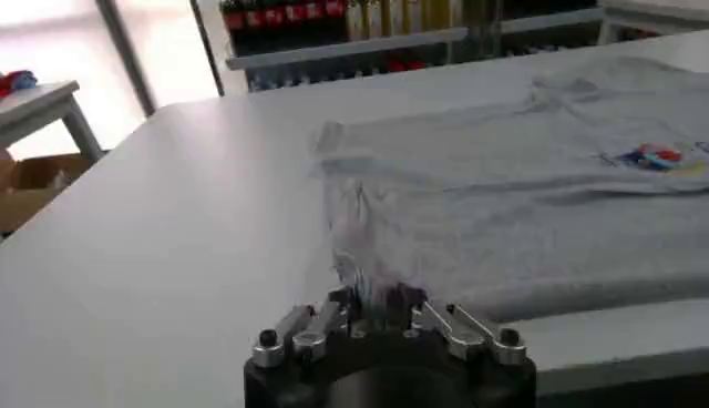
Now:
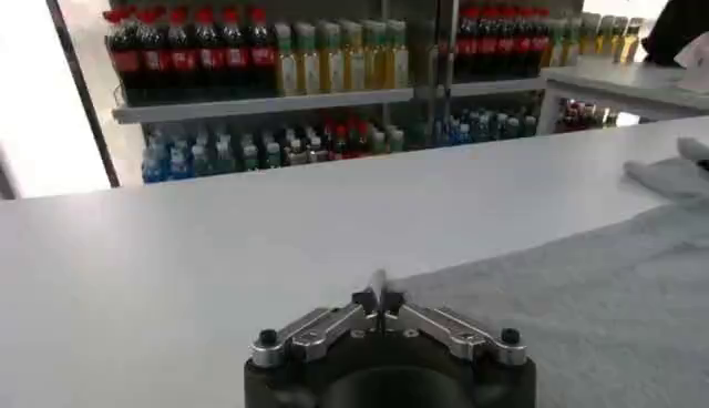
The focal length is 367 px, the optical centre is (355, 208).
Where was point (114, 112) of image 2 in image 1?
[226, 61]
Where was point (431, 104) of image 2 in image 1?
[481, 41]
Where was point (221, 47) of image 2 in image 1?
[301, 3]
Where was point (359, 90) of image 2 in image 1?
[417, 32]
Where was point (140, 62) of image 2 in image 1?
[243, 20]
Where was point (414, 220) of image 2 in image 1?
[384, 104]
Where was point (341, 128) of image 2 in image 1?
[401, 67]
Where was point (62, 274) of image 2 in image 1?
[211, 126]
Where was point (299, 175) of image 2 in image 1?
[330, 86]
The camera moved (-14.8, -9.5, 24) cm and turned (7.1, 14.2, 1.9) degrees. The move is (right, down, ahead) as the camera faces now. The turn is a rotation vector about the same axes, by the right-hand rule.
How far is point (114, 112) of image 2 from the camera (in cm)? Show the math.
In image 1: (226, 61)
Lens distortion: small
Corrected for the turn = (226, 61) rotated by (-7.1, -14.2, -1.9) degrees = (115, 103)
Shift in y = 103 − 112 = -9 px, too small to triangulate
Depth ≈ 99.3 cm
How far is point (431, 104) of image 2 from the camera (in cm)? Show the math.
In image 1: (481, 41)
Lens distortion: small
Corrected for the turn = (481, 41) rotated by (-7.1, -14.2, -1.9) degrees = (378, 98)
Shift in x = 378 − 431 = -53 px
Pixels from centre = 378 − 355 = 23 px
Depth = (focal length × move right − pixels from centre × move ahead) ÷ shift = (367 × (-14.8) − 23 × 24) ÷ (-53) = (-5431.6 − 552) ÷ (-53) = -5983.6 ÷ (-53) = 112.9 cm
